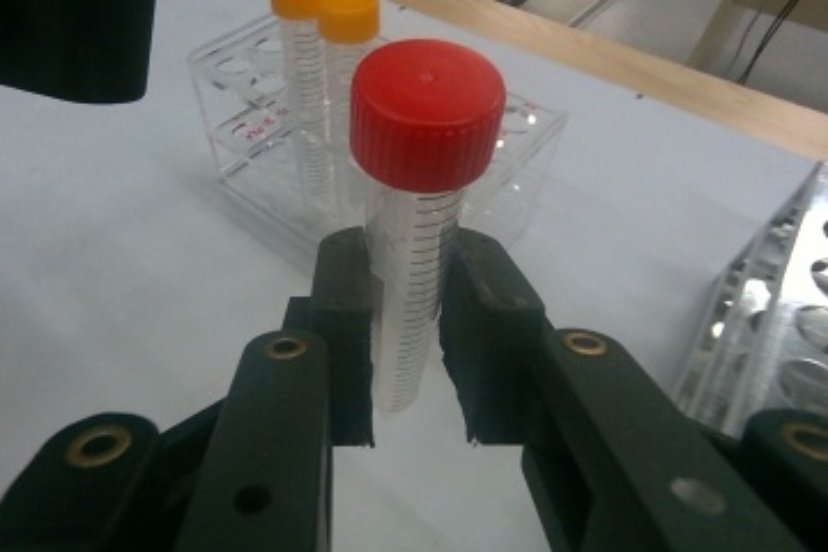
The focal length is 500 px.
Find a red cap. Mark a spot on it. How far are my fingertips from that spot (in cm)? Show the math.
Where the fingertips would meet: pixel (409, 305), depth: about 11.2 cm
Red cap: pixel (428, 88), depth: about 5.7 cm
Forward = object depth - fingertip depth = 5.7 - 11.2 = -5.5 cm
Right of the fingertips: about -0.2 cm
Down from the fingertips: about -2.8 cm
Straight-line distance = sqrt(forward^2 + right^2 + down^2) = sqrt((-5.5)^2 + (-0.2)^2 + (-2.8)^2) = 6.2 cm
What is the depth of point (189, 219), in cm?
26.7
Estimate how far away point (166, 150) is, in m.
0.30
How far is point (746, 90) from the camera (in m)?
0.39
